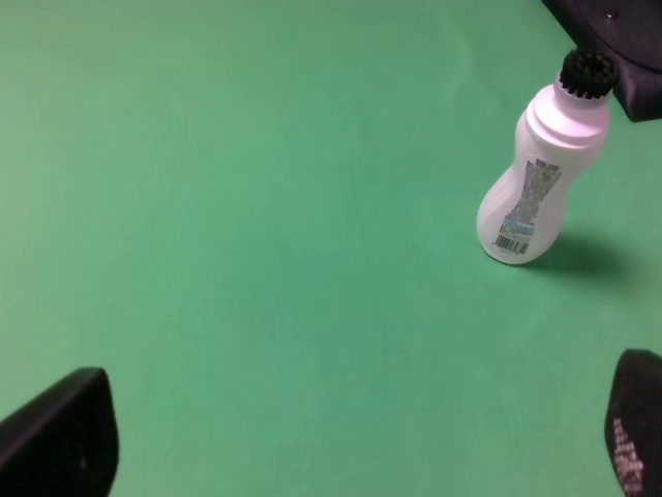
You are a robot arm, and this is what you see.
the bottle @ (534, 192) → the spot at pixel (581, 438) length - 5 inches
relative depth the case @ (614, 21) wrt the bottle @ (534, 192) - 5 inches
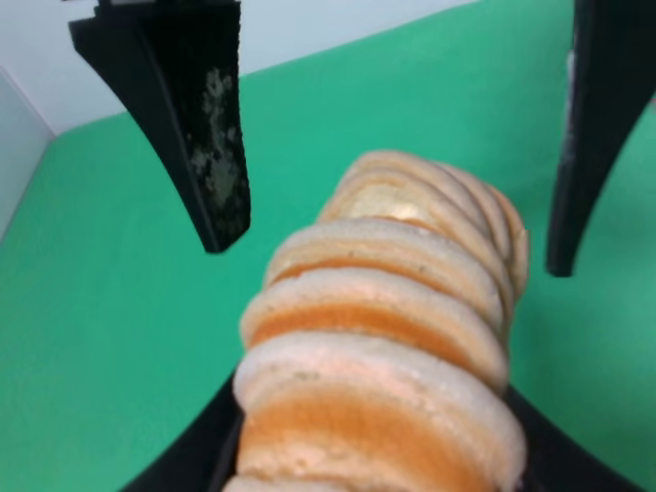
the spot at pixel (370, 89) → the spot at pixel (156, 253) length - 8 inches
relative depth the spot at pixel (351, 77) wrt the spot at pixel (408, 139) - 3 inches
